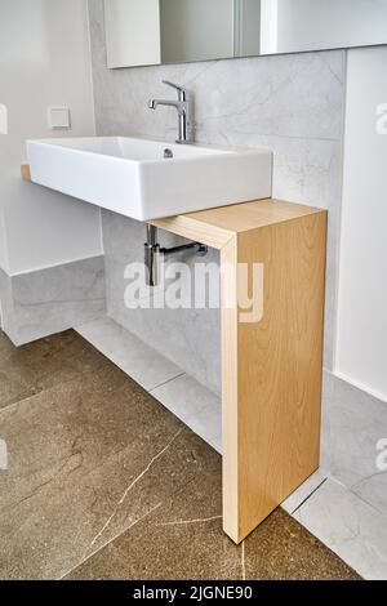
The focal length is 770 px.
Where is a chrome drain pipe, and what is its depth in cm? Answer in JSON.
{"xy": [164, 253], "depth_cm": 232.6}
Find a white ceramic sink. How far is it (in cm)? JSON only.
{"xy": [148, 173], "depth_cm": 186.0}
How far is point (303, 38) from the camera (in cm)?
190.2
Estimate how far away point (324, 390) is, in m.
2.067
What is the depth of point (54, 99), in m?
2.668
